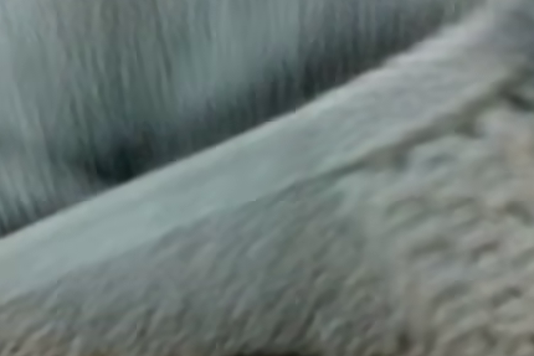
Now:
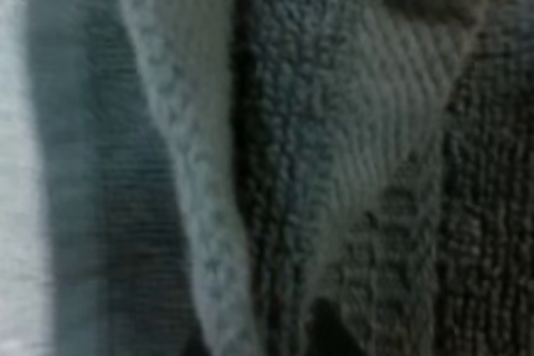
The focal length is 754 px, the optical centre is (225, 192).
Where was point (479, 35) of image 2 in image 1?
out of view
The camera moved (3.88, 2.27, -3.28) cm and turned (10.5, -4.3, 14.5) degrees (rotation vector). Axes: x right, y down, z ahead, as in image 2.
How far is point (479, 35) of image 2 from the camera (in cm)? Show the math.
In image 1: out of view, so can't triangulate
Depth by eye ≈ 12.4 cm
